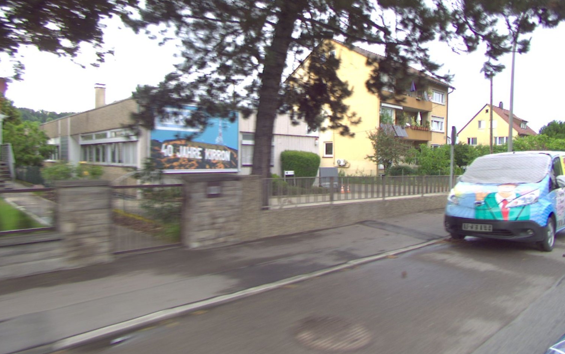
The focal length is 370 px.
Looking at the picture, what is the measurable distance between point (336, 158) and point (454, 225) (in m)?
25.8

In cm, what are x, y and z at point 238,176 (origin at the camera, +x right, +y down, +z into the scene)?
(-78, -1, 659)

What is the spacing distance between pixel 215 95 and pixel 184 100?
118cm

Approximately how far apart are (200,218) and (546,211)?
236 inches

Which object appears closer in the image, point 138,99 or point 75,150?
point 138,99

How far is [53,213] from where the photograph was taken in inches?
191

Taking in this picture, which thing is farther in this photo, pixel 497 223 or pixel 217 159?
pixel 217 159

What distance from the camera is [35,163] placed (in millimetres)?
25673

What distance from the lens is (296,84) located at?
12.3 m

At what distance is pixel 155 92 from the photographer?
9.13 meters

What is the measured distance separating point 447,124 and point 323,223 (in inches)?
1413

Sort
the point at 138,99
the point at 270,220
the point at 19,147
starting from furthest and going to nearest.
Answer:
the point at 19,147, the point at 138,99, the point at 270,220

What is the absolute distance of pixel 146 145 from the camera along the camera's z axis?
16.7 meters

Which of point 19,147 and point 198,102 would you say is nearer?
point 198,102

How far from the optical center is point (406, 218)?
9.90 meters

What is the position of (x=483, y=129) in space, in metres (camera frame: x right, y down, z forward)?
(33.79, -7.75, 64.82)

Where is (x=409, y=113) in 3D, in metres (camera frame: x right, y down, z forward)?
(12.29, -5.97, 36.96)

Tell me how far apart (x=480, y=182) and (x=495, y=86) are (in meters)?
17.7

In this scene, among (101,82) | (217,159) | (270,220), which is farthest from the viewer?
(101,82)

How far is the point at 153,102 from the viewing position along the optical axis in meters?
9.33

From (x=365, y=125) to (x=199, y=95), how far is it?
75.2 ft

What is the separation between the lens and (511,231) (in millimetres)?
6724

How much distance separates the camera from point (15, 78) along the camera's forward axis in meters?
9.36
